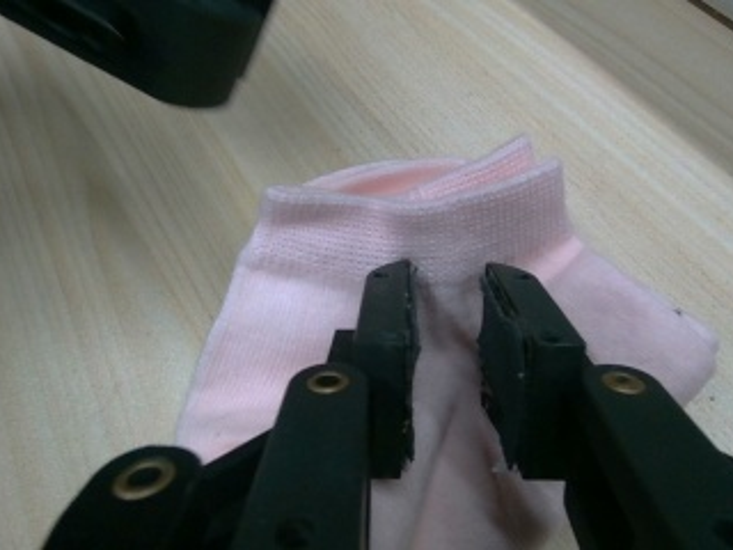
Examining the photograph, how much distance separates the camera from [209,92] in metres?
0.097

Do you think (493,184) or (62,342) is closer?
(493,184)

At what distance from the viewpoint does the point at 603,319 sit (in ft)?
0.310

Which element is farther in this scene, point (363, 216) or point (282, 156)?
point (282, 156)

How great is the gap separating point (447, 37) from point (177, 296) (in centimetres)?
11.6

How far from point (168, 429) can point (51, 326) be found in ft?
0.150

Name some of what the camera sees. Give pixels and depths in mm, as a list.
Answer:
- ribbed cuff [470,211]: 94 mm

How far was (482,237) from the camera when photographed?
0.316 feet

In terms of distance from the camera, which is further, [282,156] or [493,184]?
[282,156]

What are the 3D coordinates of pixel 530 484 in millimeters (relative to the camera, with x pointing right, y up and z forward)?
(30, -38, 88)

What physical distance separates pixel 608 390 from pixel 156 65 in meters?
0.091

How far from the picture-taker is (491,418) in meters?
0.093

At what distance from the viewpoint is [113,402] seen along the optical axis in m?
0.127

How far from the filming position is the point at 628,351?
91 millimetres

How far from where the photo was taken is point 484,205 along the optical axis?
9.4 centimetres

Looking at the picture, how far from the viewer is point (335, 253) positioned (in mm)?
101

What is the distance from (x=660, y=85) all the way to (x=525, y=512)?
0.419ft

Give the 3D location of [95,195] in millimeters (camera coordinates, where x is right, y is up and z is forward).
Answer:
(-80, 24, 154)
